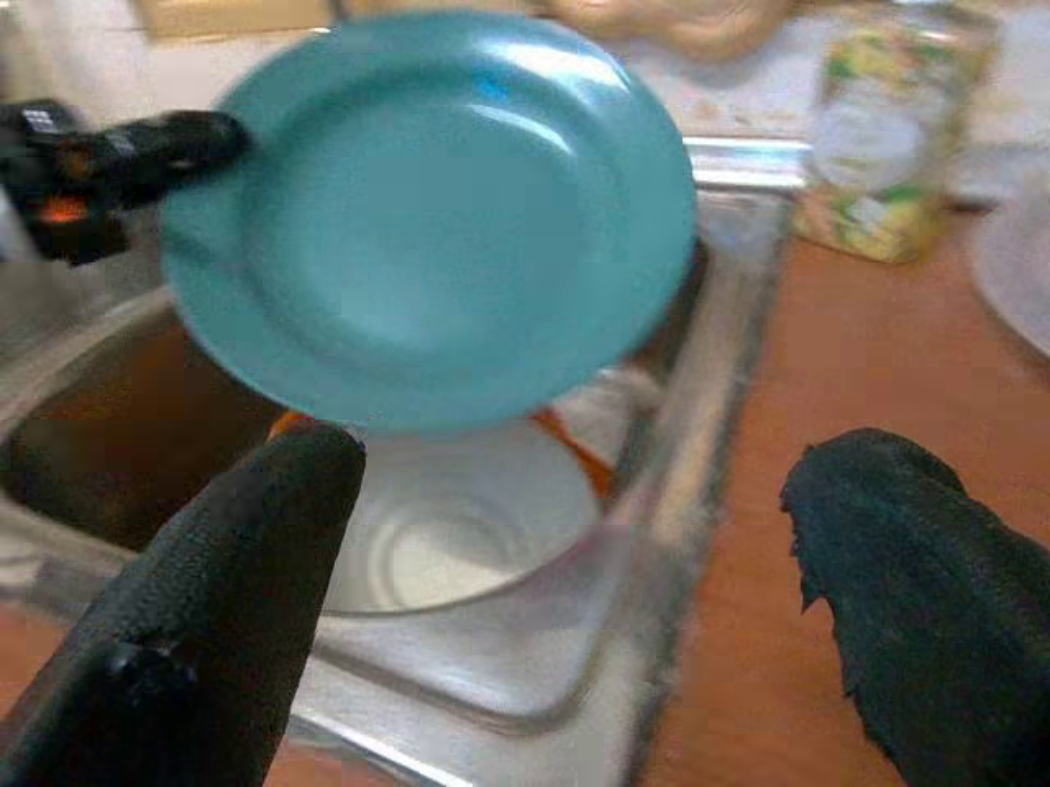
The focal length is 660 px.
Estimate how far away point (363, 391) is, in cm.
25.2
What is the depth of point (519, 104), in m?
0.321
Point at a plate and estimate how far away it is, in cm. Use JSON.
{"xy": [437, 215], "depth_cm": 30.4}
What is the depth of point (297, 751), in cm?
17.8
